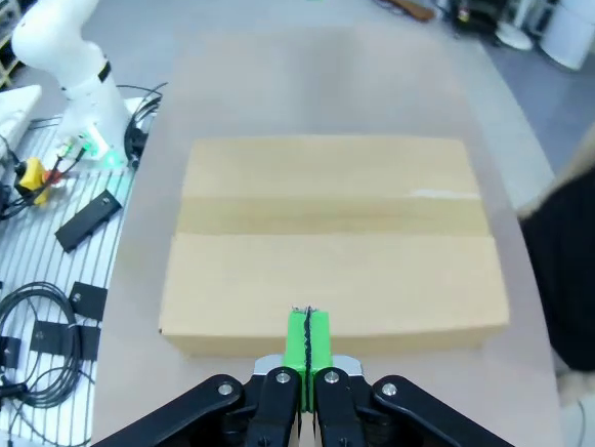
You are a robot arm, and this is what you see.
> Estimate the distance from the camera to the spot at pixel x=138, y=445. I need it in millimeters. Roughly is fine.
72
> I need to know if the spot at pixel x=246, y=118 is closer than 900 mm to the camera. (yes/no)
Yes.
> which one is more distant the spot at pixel x=49, y=425 or the spot at pixel x=530, y=420
spot at pixel x=49, y=425
